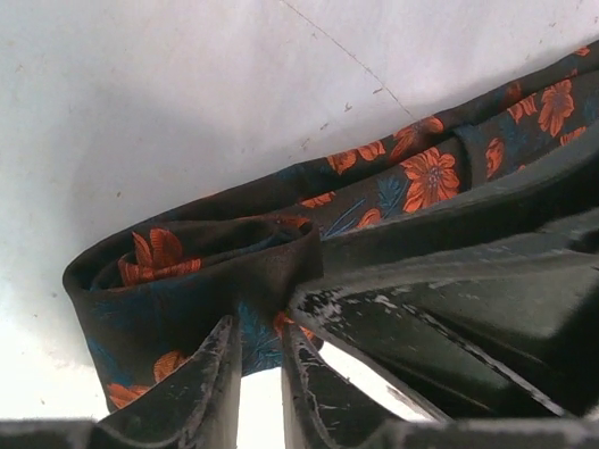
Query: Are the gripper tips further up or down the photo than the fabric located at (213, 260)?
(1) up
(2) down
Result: 2
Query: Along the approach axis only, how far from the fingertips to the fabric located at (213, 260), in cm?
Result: 1.3 cm
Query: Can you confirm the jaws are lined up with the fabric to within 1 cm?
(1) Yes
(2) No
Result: 2
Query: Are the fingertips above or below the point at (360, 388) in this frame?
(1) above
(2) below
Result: 1
